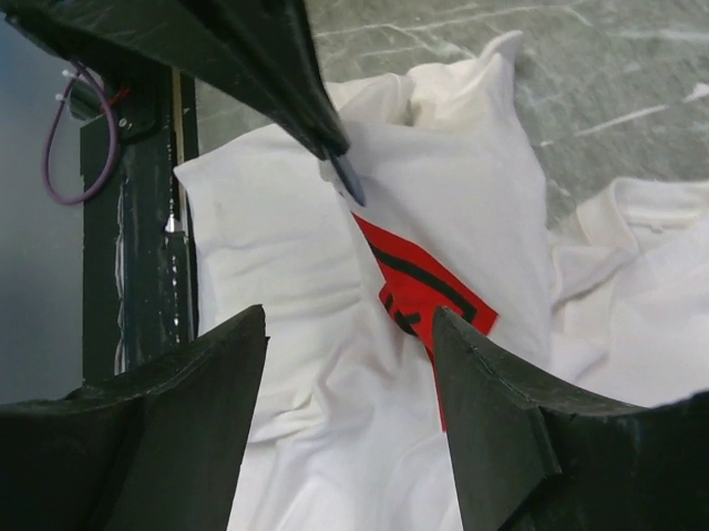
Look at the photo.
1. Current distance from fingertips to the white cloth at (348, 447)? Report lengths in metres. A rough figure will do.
0.21
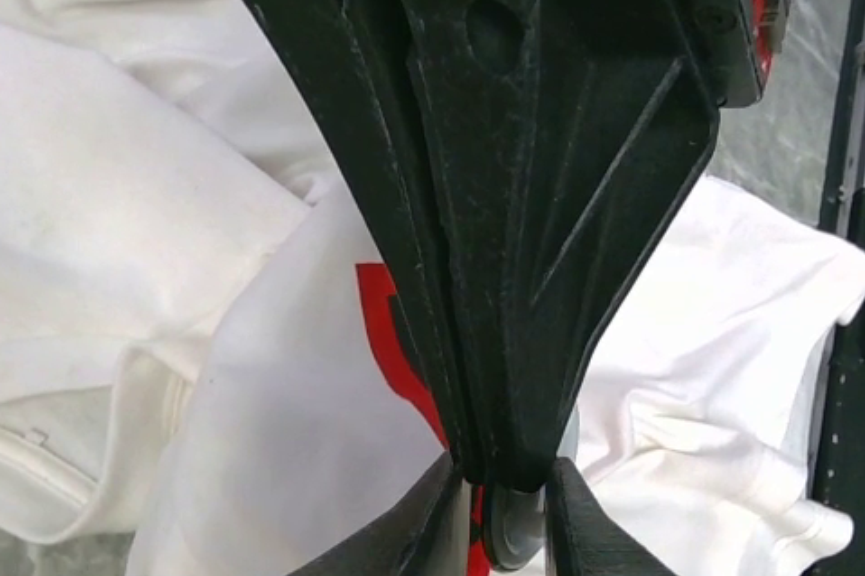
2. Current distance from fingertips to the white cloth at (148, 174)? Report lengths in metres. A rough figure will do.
0.19
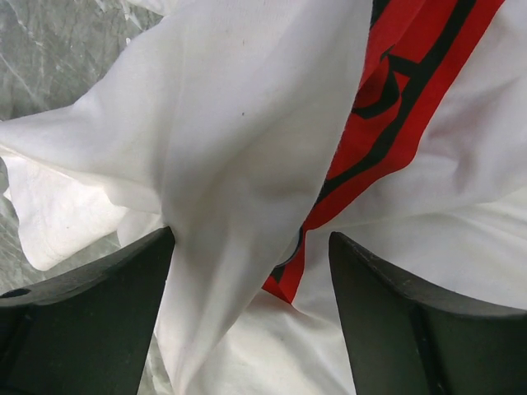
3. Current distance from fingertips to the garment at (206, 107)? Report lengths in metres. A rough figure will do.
0.07
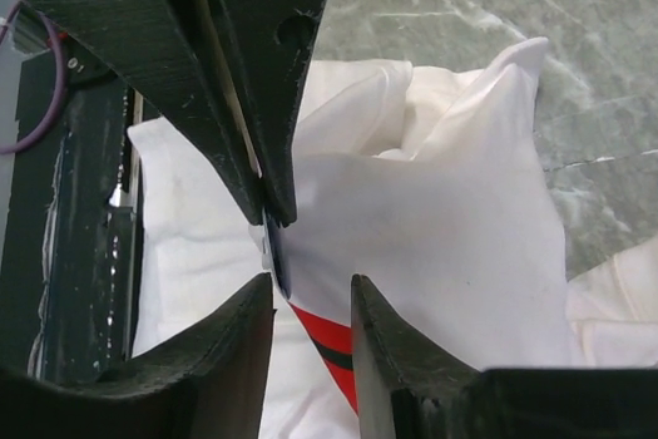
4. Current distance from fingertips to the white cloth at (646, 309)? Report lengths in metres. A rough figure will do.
0.20
